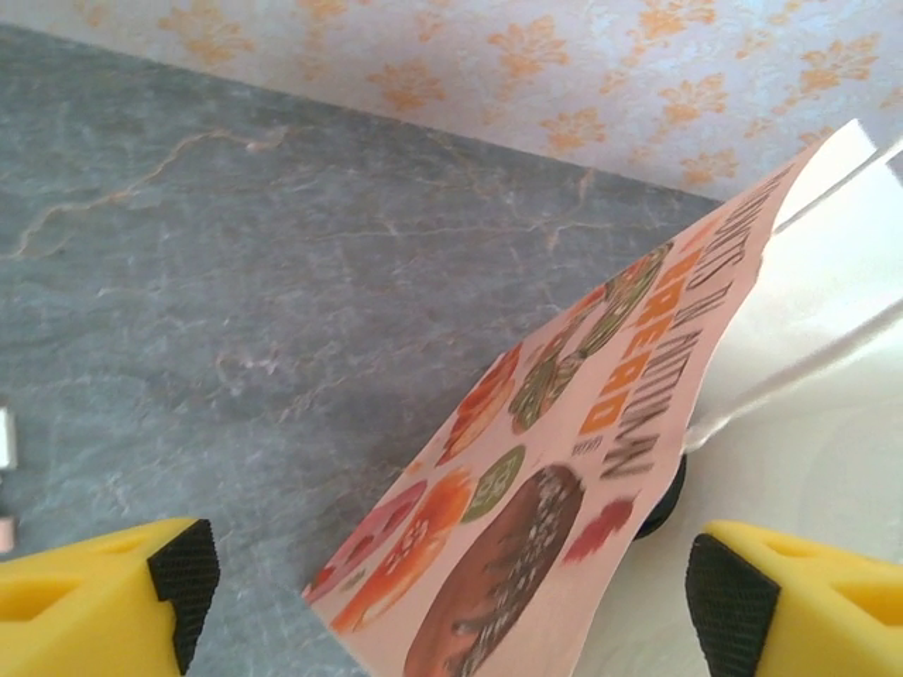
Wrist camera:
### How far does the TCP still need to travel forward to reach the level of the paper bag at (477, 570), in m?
0.046 m.

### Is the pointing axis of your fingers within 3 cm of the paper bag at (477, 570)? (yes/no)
No.

